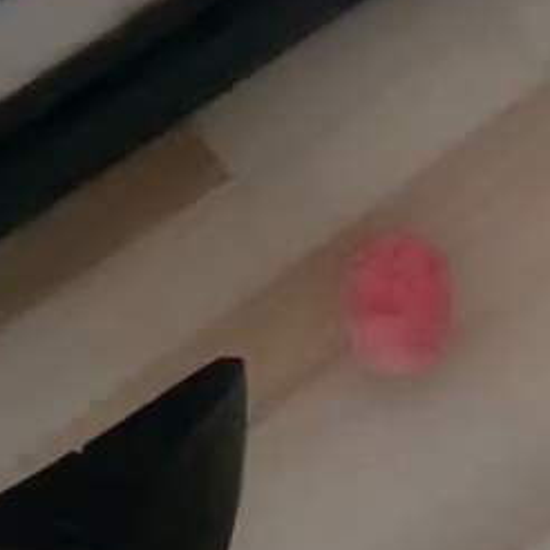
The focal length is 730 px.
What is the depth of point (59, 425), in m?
0.16
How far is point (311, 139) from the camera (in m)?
0.16
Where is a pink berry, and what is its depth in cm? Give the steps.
Pixel: (399, 300)
Edges: (394, 236), (405, 372)
Apparent span = sqrt((405 - 394)^2 + (372 - 236)^2) = 136 px
Physical span: about 2.9 cm
Depth = focal length * physical span / apparent span = 730 * 2.9 / 136 = 15.6 cm
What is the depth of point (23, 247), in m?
0.16
